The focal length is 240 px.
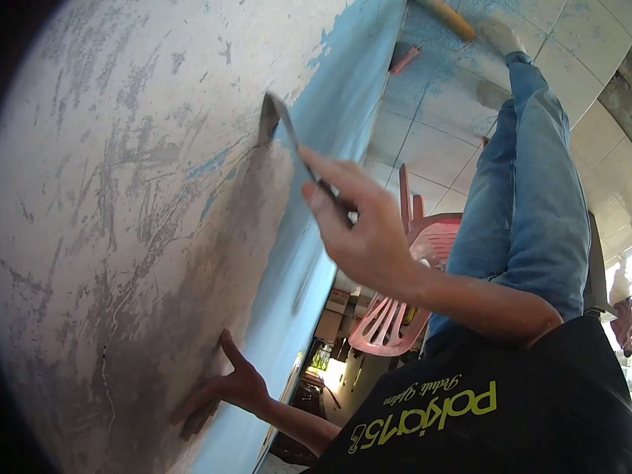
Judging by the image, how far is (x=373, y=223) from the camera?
0.179 m

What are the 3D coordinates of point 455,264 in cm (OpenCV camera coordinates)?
(27.4, 5.4, 42.4)

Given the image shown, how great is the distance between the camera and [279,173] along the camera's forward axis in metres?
0.288

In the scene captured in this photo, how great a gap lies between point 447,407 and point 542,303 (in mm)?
167

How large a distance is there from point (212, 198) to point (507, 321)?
30.2 centimetres

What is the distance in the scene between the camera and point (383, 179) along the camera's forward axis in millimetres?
1249

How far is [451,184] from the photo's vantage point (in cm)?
106.2

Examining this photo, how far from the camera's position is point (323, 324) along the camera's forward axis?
3488mm

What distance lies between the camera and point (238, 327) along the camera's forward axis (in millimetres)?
338

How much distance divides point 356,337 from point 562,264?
65.2 cm

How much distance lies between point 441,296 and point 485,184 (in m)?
0.429

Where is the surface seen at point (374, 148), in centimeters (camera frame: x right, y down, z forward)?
(26.8, -42.6, 108.1)

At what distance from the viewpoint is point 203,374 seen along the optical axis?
0.812 feet

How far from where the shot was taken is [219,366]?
298 mm

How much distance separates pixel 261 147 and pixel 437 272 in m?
0.206

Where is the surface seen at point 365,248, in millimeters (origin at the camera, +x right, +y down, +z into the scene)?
(38, 9, 182)

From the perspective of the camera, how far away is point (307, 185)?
20.6cm
